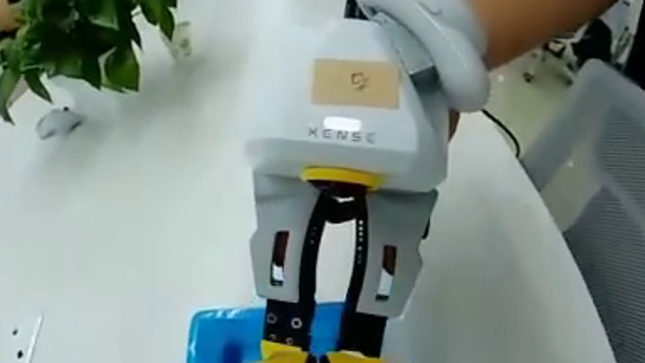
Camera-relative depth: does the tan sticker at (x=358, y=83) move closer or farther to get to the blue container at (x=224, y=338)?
farther

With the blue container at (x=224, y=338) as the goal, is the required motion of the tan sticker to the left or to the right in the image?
left

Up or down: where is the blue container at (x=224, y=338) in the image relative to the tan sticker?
down

